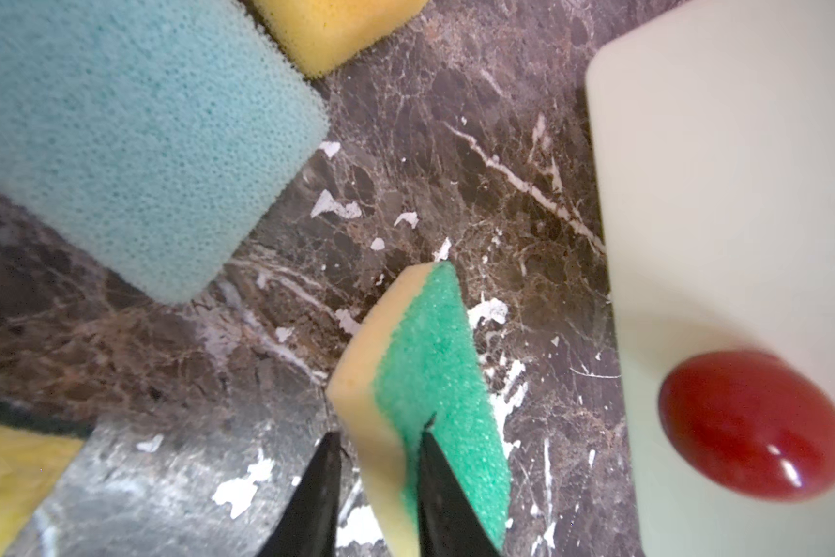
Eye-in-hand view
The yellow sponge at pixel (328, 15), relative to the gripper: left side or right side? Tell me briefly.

I'm going with left.

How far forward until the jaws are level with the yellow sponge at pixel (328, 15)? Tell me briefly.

2.2 inches in the pointing direction.

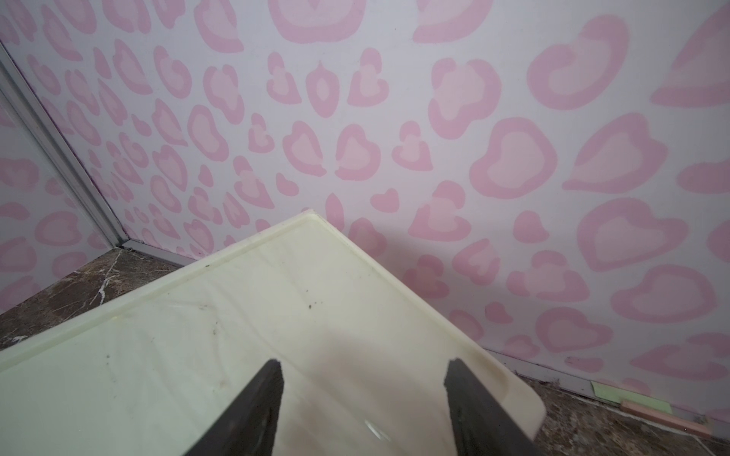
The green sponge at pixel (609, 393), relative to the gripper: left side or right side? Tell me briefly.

I'm going with right.

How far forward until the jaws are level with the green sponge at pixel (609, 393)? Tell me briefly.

5.4 inches in the pointing direction.

